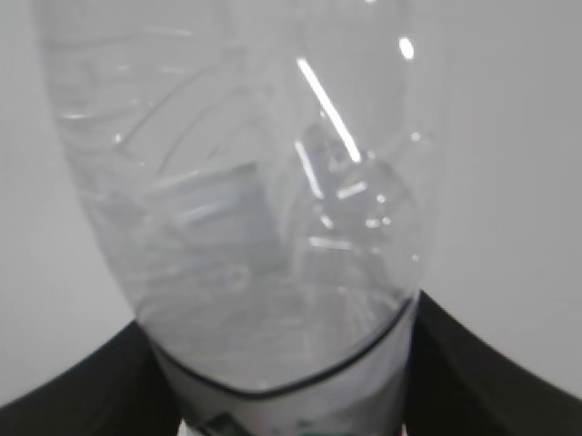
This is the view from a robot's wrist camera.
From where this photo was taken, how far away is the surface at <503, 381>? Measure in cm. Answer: 7.2
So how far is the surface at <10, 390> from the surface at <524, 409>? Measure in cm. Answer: 31.5
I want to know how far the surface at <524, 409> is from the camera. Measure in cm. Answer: 6.4
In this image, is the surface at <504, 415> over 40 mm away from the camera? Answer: Yes.
